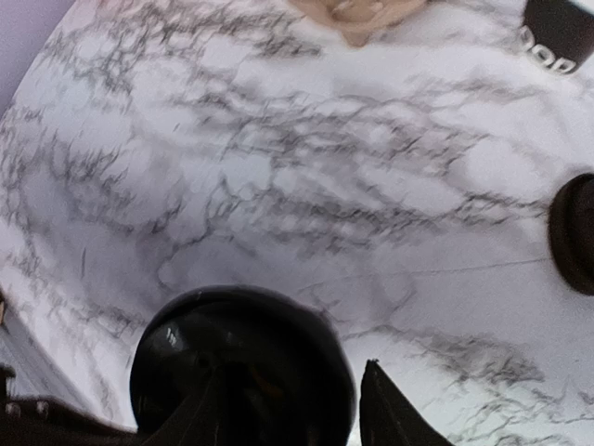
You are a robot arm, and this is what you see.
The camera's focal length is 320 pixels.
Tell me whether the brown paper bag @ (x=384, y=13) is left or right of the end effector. right
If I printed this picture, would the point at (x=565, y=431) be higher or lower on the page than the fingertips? lower
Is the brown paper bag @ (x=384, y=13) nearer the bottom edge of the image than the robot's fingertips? no
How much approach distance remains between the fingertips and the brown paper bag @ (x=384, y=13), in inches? 7.1
